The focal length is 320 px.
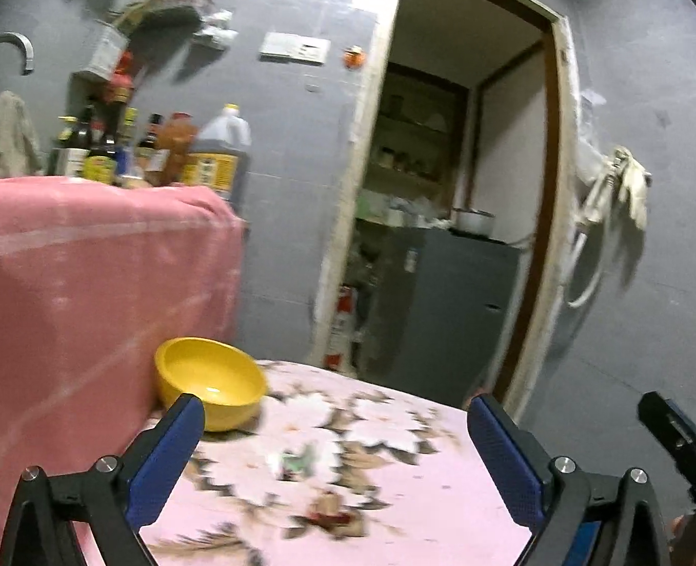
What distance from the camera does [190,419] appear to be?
0.295 feet

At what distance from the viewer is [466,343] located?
125.2cm

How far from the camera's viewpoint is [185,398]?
9.4cm

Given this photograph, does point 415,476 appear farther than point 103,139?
No

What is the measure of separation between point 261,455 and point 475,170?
2019 millimetres

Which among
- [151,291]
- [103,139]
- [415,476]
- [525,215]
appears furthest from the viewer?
[525,215]

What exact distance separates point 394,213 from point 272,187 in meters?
1.479

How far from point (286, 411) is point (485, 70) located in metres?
2.255

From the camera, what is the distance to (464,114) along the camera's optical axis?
1.908 metres

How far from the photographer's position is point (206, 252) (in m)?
0.408

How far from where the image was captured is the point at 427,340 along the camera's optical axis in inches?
47.99

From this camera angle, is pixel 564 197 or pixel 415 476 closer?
pixel 415 476

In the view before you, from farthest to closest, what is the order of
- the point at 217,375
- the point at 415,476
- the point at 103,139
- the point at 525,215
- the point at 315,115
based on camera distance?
1. the point at 525,215
2. the point at 315,115
3. the point at 103,139
4. the point at 217,375
5. the point at 415,476

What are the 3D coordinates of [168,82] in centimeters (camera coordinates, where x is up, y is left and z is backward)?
(56.1, 47.5, -62.7)

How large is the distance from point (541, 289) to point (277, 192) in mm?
857

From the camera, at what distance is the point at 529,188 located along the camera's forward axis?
125.7cm

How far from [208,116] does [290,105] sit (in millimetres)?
209

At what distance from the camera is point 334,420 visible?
37.0 cm

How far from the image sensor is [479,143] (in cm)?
180.4

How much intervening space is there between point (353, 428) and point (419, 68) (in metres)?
2.339

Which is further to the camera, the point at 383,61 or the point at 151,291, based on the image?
the point at 383,61

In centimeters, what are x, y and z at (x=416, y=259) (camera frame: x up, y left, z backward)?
(9.4, -26.5, -120.8)

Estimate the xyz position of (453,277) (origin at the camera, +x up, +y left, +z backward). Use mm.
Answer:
(27, -416, -1194)
